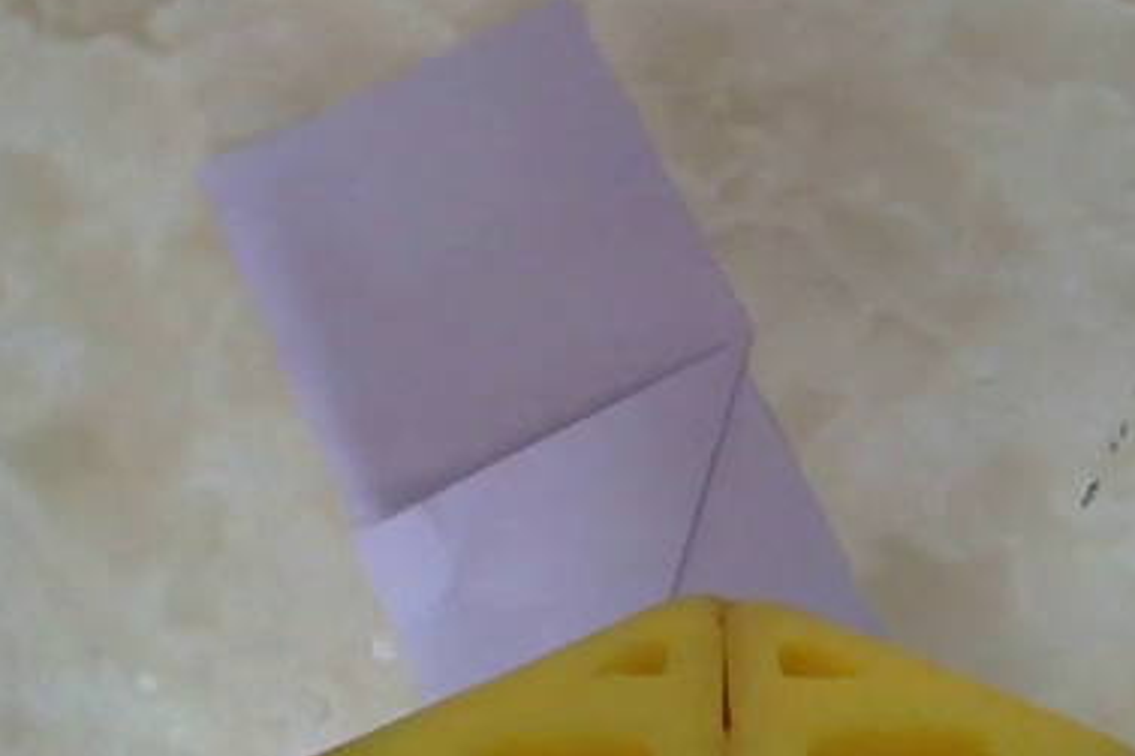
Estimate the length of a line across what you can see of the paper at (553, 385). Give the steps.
Real size ≈ 10.1 cm
Edge pixels: (341, 477), (740, 306)
Size in pixels = √((740 - 341)² + (477 - 306)²) = 434 px
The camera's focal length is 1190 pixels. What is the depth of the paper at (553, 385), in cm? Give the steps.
Distance = focal length × real size / size in pixels = 1190 × 10.1 / 434 = 27.7 cm
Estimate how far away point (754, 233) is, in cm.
27.9
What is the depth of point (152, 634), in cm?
27.1
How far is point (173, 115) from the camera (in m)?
0.295
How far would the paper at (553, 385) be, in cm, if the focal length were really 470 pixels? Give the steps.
Distance = focal length × real size / size in pixels = 470 × 10.1 / 434 = 10.9 cm
